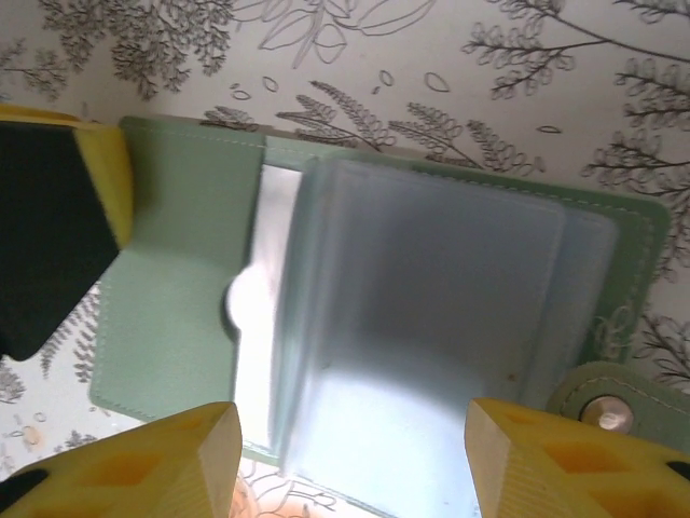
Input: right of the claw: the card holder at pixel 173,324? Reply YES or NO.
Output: NO
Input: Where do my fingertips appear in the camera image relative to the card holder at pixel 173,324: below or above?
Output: below
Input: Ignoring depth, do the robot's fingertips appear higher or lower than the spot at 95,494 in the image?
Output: higher
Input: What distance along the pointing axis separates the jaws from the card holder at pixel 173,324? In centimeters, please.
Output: 5.6
